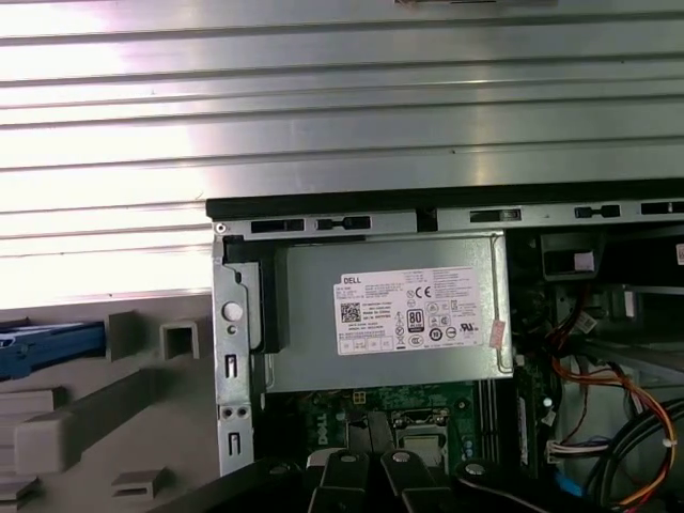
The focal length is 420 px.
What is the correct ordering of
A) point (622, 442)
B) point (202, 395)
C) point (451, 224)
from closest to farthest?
point (451, 224) → point (622, 442) → point (202, 395)

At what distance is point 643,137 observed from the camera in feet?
1.287

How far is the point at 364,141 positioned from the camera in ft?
1.267

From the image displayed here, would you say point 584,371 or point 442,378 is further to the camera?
point 584,371

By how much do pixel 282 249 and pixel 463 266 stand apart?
0.313 ft

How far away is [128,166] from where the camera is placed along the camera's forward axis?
1.248 ft

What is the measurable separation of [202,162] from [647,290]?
0.359m

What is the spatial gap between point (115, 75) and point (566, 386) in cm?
48.7

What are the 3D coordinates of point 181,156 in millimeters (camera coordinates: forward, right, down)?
(382, -146, -95)

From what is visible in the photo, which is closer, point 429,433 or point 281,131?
point 429,433

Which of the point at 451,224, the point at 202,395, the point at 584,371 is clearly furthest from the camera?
the point at 202,395

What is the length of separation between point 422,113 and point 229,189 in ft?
0.624

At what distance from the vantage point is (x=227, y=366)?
20.5 cm

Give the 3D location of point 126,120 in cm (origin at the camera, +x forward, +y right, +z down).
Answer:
(38.2, -19.7, -12.9)

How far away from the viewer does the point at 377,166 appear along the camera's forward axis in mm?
386

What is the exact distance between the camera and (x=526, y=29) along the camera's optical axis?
392 mm

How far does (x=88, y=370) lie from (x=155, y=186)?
17.2 cm

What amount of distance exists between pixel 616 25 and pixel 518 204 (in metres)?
0.312

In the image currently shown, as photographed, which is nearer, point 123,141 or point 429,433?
point 429,433

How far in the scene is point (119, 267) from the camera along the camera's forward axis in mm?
377

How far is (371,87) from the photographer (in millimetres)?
388

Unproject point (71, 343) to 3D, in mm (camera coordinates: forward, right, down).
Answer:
(294, -191, 58)

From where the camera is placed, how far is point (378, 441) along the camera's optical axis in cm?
13.0
